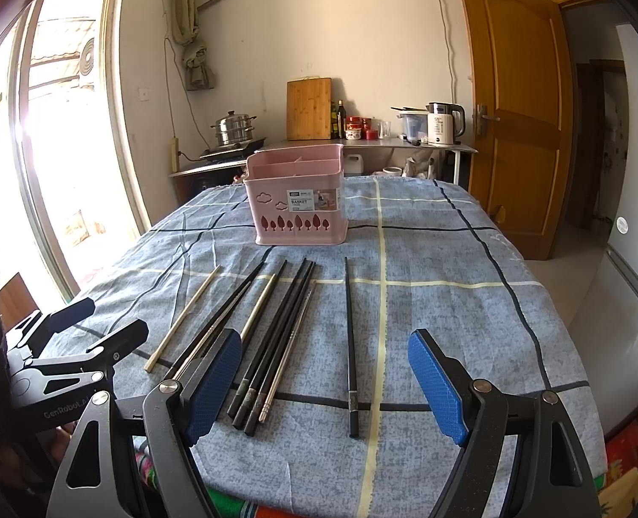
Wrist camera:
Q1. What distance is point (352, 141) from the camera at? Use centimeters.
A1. The depth is 146.4 cm.

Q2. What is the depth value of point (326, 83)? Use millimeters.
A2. It's roughly 1436 mm from the lens.

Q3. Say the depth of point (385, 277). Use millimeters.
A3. Around 312 mm.

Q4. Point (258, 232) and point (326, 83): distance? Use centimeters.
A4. They're about 150.7 cm apart.

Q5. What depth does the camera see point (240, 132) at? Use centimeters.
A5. That's 146.0 cm.

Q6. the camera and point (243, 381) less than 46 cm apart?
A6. Yes

